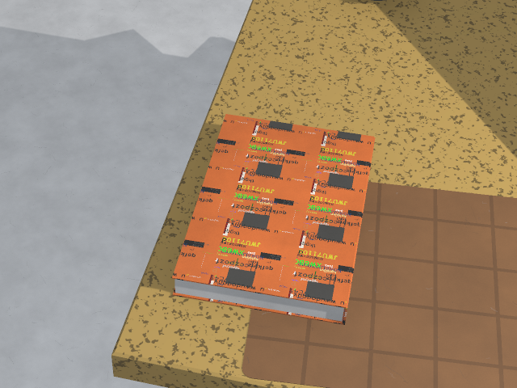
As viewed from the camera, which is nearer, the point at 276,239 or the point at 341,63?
the point at 276,239

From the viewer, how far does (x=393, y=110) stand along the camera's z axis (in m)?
0.91

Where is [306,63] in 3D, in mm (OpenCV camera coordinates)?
(45, -122, 956)

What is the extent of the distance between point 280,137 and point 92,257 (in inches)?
33.46

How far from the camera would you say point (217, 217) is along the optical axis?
783 mm

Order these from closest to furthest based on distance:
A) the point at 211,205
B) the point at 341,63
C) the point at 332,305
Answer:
the point at 332,305, the point at 211,205, the point at 341,63

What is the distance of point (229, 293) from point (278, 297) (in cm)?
3.6

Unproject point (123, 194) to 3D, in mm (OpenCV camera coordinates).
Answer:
(-229, 1, 1741)

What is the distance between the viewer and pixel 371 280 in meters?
0.77

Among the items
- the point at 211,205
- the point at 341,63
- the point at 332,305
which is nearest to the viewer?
the point at 332,305

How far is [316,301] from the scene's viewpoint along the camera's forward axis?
72.8 centimetres

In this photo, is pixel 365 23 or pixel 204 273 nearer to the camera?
pixel 204 273

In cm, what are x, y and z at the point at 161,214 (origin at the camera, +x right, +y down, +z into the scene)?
(-16.3, 3.4, 171.1)

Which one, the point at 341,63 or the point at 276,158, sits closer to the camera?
the point at 276,158

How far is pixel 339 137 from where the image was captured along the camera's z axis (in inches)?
33.59

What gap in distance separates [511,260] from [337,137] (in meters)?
0.17

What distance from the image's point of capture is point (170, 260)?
2.550 feet

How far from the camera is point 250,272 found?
0.74 metres

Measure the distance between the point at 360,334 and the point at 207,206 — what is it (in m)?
0.16

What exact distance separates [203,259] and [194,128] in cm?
113.1

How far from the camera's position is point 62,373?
147.8 cm

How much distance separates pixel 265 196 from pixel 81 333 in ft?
2.64

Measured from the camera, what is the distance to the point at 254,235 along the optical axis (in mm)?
771
